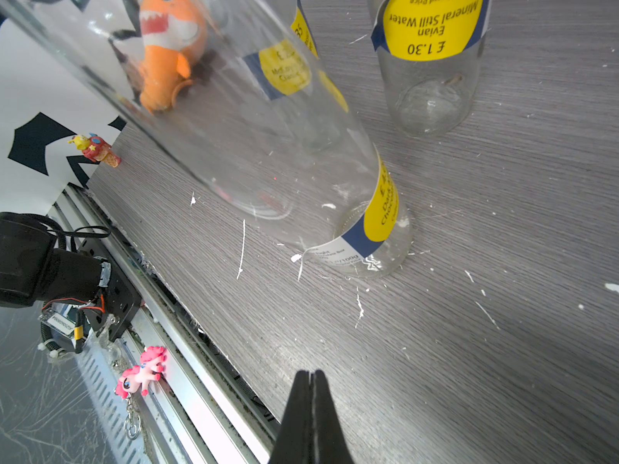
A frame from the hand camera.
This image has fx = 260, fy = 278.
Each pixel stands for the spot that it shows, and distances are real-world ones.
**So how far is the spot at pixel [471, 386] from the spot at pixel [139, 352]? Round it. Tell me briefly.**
Just about 34 cm.

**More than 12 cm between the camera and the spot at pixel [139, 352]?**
Yes.

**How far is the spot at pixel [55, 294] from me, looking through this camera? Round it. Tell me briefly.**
Looks like 31 cm.

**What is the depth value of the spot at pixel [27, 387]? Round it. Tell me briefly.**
38 cm.

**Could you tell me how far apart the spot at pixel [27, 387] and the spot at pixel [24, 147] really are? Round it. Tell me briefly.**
I'd say 39 cm.

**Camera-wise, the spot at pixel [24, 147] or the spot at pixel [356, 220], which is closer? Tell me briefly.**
The spot at pixel [356, 220], by the look of it.

